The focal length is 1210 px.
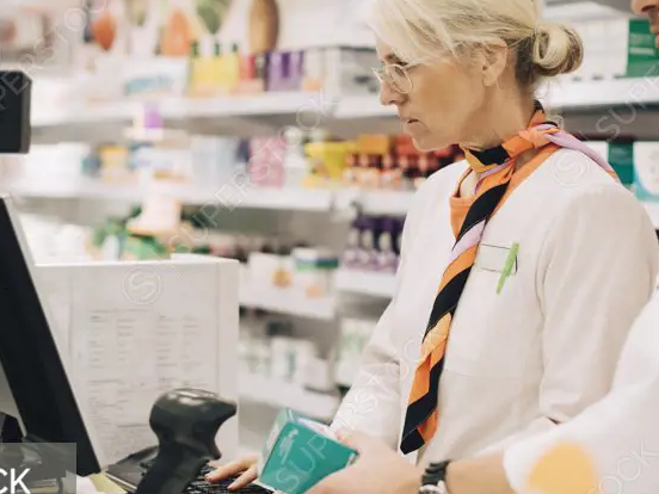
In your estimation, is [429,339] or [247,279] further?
[247,279]

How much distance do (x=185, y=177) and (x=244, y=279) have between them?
2.30 feet

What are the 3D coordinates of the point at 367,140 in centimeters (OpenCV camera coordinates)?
(15, -43, 482)

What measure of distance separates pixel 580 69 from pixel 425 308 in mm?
1675

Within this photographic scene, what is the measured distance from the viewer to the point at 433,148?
2.18 m

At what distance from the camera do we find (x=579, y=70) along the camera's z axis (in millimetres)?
3658

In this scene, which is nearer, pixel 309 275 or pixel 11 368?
pixel 11 368

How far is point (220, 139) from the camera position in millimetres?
5909

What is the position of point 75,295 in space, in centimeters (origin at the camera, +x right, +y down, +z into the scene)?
(-52, 10, 247)

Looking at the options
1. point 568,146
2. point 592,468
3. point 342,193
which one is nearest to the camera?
point 592,468

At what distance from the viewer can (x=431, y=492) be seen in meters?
1.58

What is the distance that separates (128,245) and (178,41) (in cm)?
136

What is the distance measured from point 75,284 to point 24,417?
2.75 ft

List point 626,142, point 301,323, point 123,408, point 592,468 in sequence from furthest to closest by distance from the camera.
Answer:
point 301,323
point 626,142
point 123,408
point 592,468

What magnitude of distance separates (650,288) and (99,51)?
6.86 m

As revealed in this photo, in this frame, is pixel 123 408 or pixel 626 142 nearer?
pixel 123 408

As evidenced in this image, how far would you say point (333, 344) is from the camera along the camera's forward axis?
19.4ft

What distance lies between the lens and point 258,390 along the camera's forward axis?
5.68 m

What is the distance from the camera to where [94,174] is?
7.06 m

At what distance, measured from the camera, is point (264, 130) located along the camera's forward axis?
6.19m

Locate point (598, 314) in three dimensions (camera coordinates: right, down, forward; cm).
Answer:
(41, 10, 186)

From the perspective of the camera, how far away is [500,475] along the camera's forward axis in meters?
1.53

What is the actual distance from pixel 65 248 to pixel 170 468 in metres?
4.55
